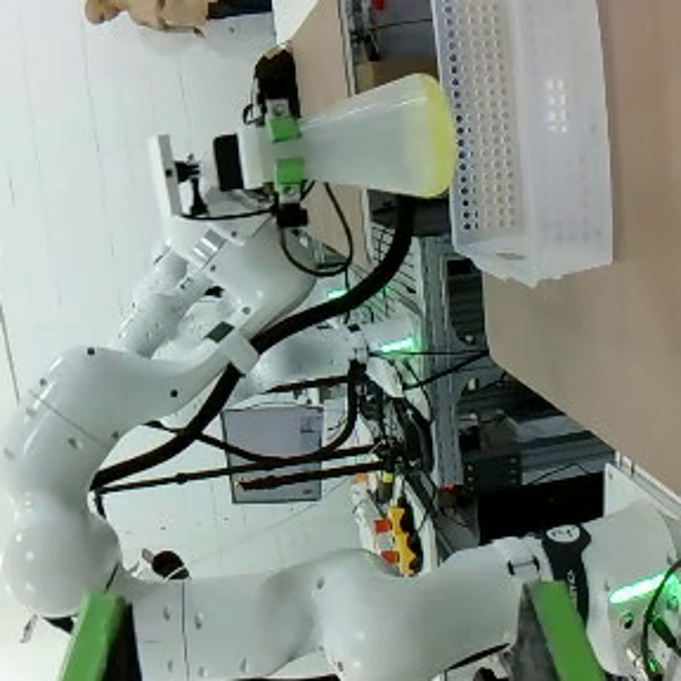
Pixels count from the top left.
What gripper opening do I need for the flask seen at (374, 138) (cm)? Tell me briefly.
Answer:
The flask seen at (374, 138) is roughly 8.1 centimetres across.
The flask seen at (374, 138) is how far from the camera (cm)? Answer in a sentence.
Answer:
Seen from the camera, the flask seen at (374, 138) lies at a depth of 65.9 centimetres.
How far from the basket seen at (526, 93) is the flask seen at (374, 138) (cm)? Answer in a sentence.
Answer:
The distance separating the flask seen at (374, 138) and the basket seen at (526, 93) is roughly 12.7 centimetres.
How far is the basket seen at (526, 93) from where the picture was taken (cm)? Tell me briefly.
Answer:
The depth of the basket seen at (526, 93) is 59.7 centimetres.
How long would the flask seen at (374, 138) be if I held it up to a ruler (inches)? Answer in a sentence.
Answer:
The span of the flask seen at (374, 138) along its longest direction is 4.7 inches.
